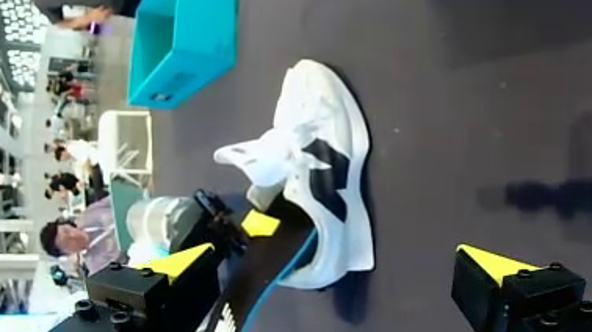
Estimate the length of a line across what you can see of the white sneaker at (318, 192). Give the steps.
True size ≈ 22.2 cm
Opposite edges: (276, 113), (360, 270)
Size in the image = √((360 - 276)² + (270 - 113)²) = 178 px
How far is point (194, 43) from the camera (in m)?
0.561
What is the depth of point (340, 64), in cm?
44.6
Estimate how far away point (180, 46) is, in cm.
53.5
